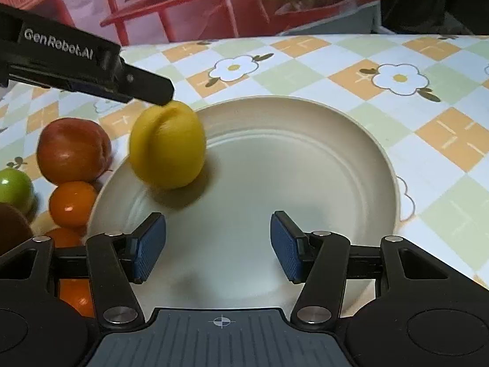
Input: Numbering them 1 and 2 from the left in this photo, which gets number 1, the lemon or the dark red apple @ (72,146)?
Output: the dark red apple
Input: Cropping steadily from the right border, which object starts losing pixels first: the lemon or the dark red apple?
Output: the lemon
